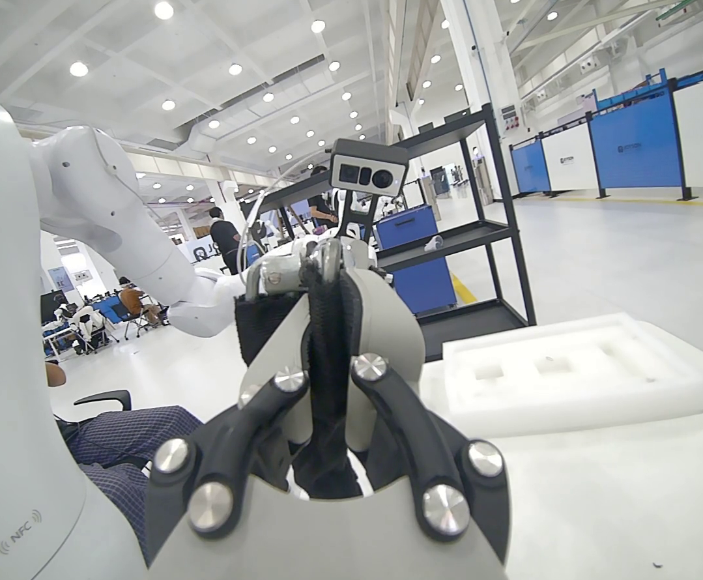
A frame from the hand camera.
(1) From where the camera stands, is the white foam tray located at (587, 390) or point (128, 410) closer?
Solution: The white foam tray located at (587, 390).
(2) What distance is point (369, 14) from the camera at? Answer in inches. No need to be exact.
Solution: 192 in.
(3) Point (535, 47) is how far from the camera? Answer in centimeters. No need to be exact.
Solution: 581 cm.
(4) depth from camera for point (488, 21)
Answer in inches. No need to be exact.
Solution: 139 in.
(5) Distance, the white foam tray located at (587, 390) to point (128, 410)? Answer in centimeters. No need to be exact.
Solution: 133 cm.
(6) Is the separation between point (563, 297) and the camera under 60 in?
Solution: No.
